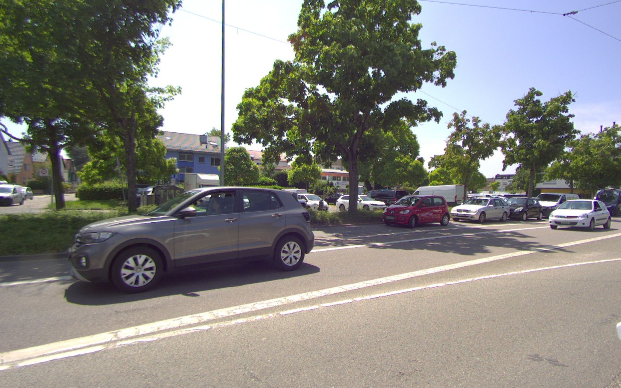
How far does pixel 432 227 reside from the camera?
47.3 feet

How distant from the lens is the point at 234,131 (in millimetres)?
14125

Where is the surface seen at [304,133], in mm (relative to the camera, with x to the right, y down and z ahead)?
(-311, -3201, 18156)

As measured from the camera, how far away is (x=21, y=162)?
216ft

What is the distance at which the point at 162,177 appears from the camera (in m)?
39.5

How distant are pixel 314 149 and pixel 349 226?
6267mm

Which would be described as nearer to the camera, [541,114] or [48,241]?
[48,241]

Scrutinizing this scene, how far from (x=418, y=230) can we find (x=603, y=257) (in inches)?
240

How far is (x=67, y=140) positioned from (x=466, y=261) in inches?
698

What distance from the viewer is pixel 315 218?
21.2 feet

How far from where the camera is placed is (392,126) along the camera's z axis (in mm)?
20412

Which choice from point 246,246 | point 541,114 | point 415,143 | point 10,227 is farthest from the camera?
point 415,143

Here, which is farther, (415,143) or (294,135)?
(415,143)

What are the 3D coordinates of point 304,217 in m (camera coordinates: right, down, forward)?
(-0.12, 0.44, 6.46)

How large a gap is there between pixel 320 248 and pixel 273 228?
1.23 metres

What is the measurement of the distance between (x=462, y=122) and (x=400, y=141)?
94.7ft

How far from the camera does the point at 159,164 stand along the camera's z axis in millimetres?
34848

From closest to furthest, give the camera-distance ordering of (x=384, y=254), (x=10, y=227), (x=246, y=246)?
(x=246, y=246) < (x=384, y=254) < (x=10, y=227)

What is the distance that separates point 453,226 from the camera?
48.5 ft

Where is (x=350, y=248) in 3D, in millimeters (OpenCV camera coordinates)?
(1053, 1379, 8566)

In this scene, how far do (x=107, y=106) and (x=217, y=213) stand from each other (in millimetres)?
7546

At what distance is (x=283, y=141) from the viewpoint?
17.9m
